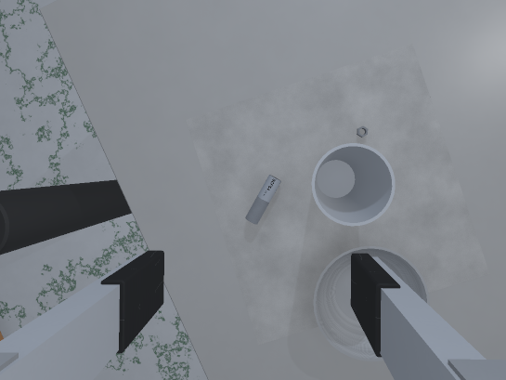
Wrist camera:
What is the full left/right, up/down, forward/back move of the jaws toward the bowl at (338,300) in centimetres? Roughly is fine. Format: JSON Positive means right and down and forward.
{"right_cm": 9, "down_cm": 12, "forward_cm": 25}
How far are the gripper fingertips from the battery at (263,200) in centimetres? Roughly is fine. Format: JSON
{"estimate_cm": 24}
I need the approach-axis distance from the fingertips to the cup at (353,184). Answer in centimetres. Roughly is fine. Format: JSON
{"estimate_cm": 25}
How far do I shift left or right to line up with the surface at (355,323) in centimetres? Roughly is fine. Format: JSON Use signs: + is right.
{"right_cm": 11}
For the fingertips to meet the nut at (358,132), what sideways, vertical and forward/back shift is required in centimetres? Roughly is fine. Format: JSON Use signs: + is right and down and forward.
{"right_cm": 11, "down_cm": -10, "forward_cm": 25}
